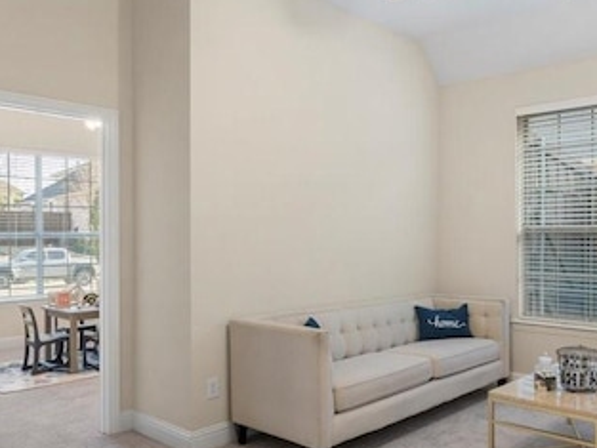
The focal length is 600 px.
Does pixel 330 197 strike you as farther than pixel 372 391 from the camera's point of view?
Yes

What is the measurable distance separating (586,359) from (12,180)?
745cm

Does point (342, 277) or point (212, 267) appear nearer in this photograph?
point (212, 267)

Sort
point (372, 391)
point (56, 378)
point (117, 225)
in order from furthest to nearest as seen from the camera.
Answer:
1. point (56, 378)
2. point (117, 225)
3. point (372, 391)

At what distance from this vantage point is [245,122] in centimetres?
412

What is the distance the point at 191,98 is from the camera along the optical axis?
12.7 feet

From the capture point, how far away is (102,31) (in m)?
4.30

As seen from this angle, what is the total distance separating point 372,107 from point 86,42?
7.09 feet

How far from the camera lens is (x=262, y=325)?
12.3 feet

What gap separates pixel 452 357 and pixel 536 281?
132 cm

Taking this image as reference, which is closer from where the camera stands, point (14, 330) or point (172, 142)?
point (172, 142)

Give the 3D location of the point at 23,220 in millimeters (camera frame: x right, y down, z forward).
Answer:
(-3478, -33, 8423)

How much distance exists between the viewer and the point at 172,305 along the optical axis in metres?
3.97

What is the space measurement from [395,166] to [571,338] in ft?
6.86

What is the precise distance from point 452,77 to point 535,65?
825 millimetres

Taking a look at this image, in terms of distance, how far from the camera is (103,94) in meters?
4.31

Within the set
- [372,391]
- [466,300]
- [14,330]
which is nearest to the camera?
[372,391]

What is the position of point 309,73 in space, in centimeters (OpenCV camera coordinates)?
(11, -112, 452)

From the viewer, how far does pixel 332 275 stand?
4664mm

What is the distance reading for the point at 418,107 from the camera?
5.47 meters

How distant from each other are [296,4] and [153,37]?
1.02 m

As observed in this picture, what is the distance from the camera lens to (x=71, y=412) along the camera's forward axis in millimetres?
4871

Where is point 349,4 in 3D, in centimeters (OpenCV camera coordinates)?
(42, -169, 465)
